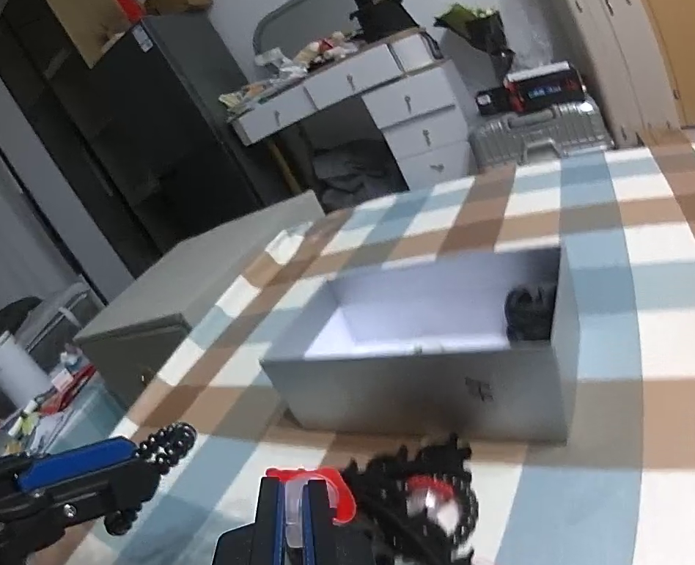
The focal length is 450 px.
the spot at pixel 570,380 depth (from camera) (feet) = 0.7
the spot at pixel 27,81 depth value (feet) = 7.1
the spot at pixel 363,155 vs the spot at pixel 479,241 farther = spot at pixel 363,155
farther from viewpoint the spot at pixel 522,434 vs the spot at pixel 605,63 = spot at pixel 605,63
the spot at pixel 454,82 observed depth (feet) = 5.5
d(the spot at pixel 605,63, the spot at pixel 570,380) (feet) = 5.1
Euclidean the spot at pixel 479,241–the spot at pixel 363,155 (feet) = 5.7
